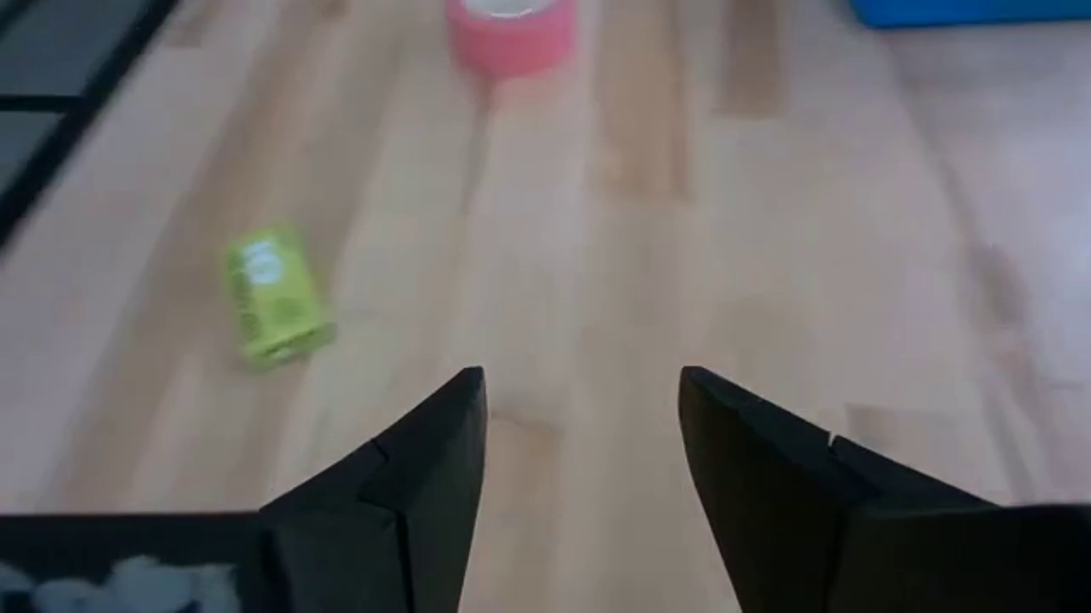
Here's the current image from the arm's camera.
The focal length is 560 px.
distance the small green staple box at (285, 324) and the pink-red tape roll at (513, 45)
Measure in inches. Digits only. 6.2
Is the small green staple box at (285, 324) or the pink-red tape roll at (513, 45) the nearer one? small green staple box
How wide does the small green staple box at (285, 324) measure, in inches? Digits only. 1.1
